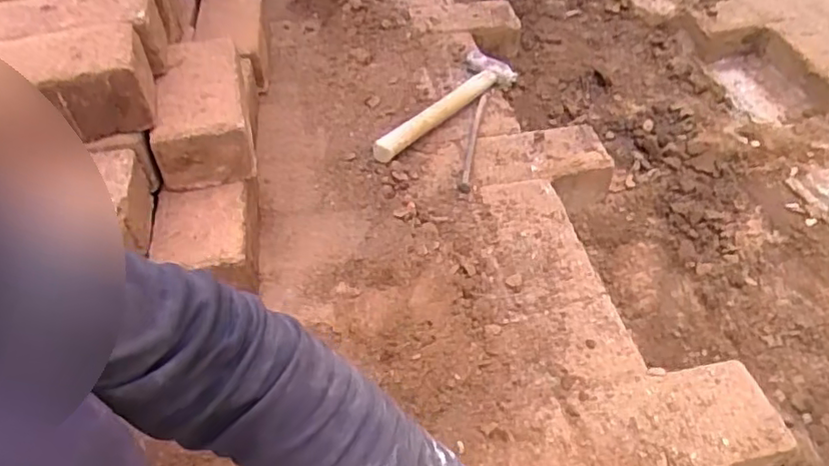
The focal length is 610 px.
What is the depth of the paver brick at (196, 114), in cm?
75.6
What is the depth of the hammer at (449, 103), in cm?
94.8
